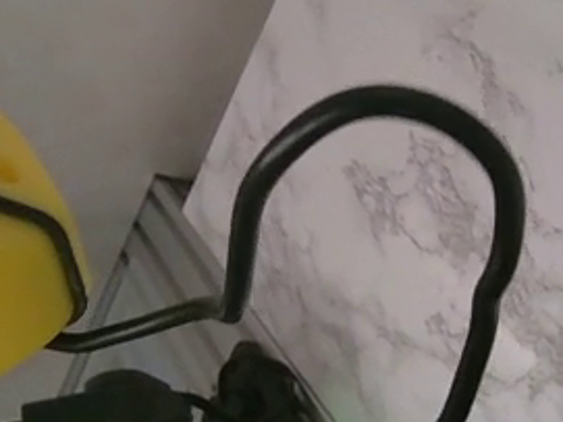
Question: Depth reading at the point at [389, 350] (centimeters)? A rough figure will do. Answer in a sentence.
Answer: Its depth is about 42 centimetres.

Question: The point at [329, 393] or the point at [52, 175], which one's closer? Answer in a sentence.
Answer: The point at [329, 393] is closer.

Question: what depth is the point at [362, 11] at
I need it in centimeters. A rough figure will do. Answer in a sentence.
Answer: The camera is 50 centimetres from the point at [362, 11].

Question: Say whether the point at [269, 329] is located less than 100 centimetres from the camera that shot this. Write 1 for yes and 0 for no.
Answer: 1

